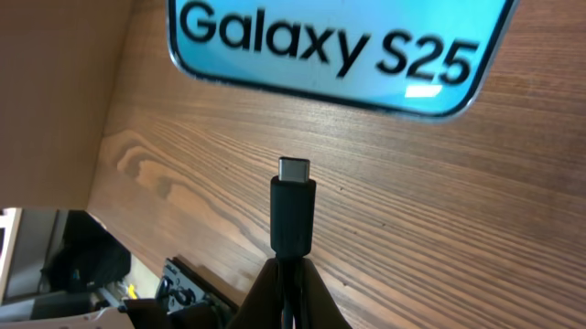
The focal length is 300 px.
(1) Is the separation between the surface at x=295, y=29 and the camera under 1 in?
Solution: no
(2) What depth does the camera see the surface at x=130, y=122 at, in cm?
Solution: roughly 67.2 cm
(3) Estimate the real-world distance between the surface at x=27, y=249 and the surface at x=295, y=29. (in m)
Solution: roughly 2.781 m
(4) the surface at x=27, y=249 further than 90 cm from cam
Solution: yes
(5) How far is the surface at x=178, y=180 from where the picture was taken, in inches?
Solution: roughly 21.5 in
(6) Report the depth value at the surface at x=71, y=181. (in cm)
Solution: roughly 72.2 cm
